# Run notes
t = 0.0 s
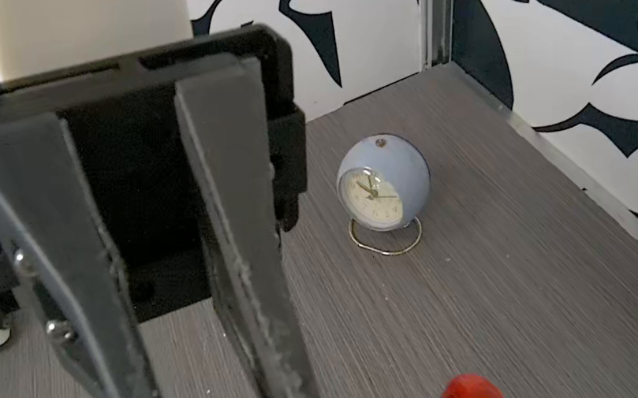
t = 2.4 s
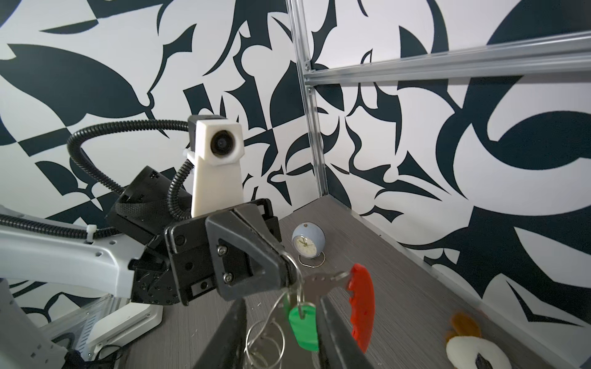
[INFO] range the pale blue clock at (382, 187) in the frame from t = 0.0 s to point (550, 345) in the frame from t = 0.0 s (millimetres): 192
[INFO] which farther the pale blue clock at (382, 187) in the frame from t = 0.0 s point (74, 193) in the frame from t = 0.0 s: pale blue clock at (382, 187) in the frame from t = 0.0 s
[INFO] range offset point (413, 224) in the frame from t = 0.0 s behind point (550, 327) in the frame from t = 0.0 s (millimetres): 97
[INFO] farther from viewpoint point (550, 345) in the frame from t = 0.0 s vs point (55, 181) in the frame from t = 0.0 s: point (550, 345) in the frame from t = 0.0 s
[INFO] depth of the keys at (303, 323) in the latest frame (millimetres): 118
